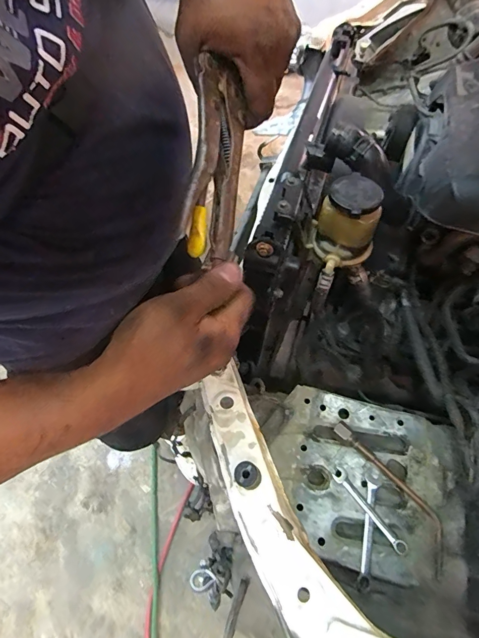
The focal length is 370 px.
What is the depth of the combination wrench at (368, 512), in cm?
50.5
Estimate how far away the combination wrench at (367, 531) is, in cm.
49.6
